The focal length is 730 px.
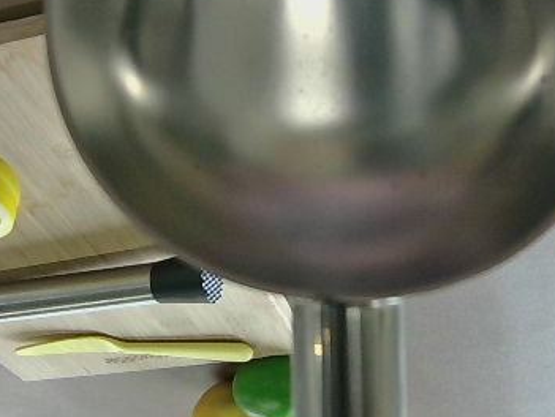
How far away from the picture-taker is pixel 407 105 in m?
0.112

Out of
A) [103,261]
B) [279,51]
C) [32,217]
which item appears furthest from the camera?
[103,261]

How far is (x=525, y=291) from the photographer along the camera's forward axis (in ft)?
1.642

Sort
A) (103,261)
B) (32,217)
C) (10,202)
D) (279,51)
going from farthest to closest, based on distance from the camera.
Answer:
(103,261), (32,217), (10,202), (279,51)

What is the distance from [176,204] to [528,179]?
0.189 feet

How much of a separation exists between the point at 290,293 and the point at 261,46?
0.038 m

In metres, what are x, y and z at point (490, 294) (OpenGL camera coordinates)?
(0.146, -0.058, -0.506)

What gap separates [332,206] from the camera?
113 millimetres

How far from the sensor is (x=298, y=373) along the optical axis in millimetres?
102

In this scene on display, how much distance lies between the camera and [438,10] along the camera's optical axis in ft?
0.367

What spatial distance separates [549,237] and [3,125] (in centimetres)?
31.7

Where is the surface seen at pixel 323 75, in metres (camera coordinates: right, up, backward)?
(0.007, 0.020, -0.110)

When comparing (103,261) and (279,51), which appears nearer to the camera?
(279,51)

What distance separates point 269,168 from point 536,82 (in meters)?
0.046

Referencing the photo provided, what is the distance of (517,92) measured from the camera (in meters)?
0.117

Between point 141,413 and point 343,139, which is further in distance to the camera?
point 141,413

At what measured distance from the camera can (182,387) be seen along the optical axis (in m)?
0.655

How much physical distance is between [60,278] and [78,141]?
34.3 centimetres

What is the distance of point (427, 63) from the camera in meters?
0.112

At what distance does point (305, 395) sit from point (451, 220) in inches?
1.45

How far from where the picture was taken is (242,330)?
1.722 feet

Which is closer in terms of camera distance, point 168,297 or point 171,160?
point 171,160

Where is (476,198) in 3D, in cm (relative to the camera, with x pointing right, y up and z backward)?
(3.2, 0.2, -11.7)
